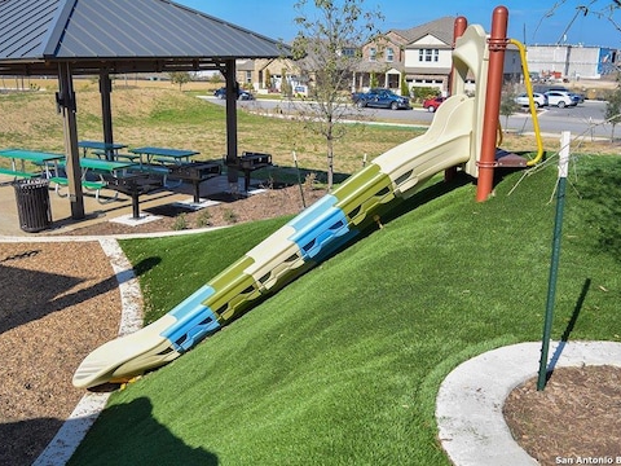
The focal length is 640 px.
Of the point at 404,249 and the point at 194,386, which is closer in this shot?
the point at 194,386

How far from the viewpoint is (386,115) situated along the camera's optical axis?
4168cm

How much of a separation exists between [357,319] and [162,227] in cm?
780

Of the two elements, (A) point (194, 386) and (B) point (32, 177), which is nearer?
(A) point (194, 386)

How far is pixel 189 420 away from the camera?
542 cm

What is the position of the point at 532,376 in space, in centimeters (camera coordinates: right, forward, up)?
(163, 472, -105)

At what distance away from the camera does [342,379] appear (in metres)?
4.78

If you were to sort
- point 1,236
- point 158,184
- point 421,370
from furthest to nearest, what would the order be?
point 158,184 → point 1,236 → point 421,370

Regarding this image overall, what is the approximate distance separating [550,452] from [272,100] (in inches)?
2222

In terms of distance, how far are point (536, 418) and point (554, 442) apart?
26cm

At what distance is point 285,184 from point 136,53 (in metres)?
5.78

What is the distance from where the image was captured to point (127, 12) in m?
14.9

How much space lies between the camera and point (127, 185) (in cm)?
1318

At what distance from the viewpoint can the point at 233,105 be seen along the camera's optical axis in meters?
16.7

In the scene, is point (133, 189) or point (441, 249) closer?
point (441, 249)

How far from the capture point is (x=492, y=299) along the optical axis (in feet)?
19.5

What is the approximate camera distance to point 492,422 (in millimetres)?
4103

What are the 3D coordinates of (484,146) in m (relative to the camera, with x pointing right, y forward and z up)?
(2.11, 7.79, 1.05)

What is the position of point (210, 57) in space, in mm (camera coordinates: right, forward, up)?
(-2318, 14623, 4050)

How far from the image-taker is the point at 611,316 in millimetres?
5809

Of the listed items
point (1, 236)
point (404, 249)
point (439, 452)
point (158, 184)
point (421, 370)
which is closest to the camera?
point (439, 452)

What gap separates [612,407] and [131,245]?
9.09m

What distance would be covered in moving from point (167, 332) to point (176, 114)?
33152 millimetres
